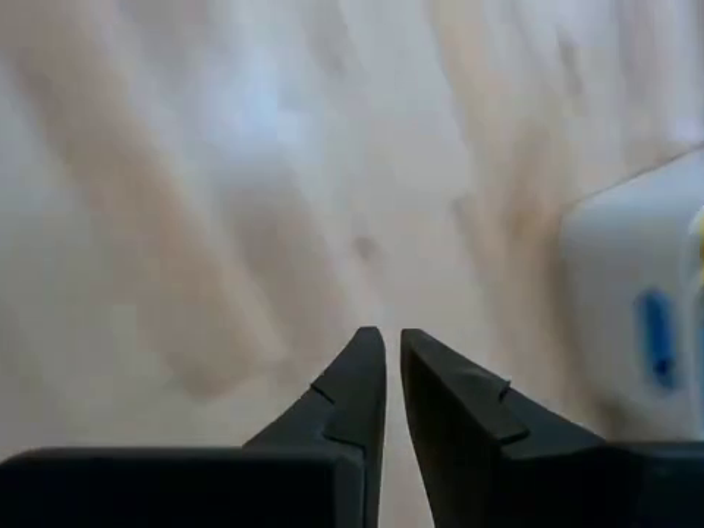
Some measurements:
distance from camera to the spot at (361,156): 22.3 centimeters
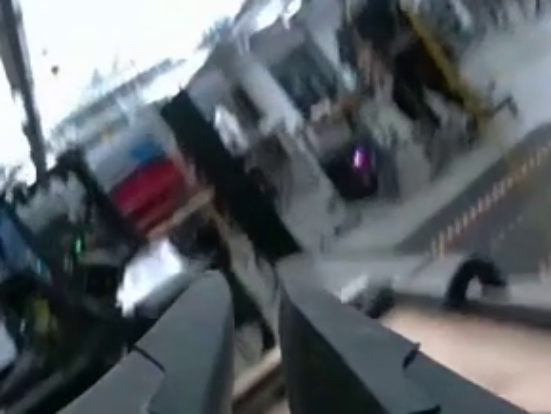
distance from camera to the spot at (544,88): 439.0 centimeters
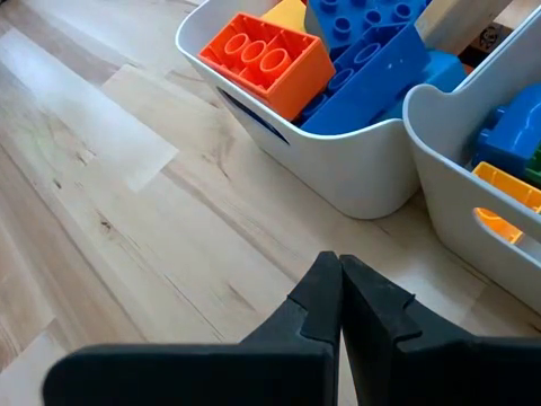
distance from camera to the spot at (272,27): 16.4 centimeters
